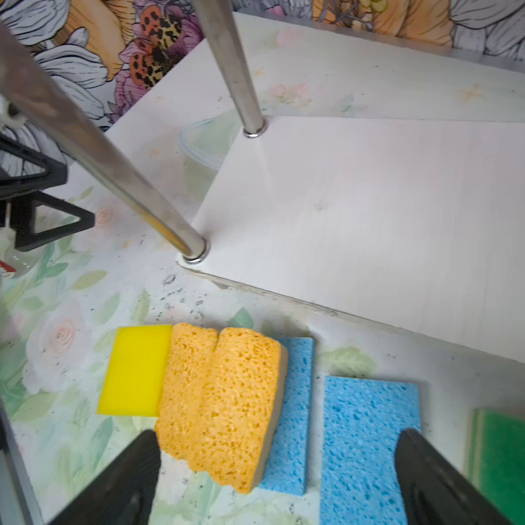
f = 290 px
- In a swap of the blue sponge located at (284, 478) and the yellow sponge located at (132, 387), is the yellow sponge located at (132, 387)'s trip across the image toward the left or right?
- right
- If the picture stays fixed, which way must the frame move to put the yellow sponge located at (132, 387) in the centre, right or left?
- left
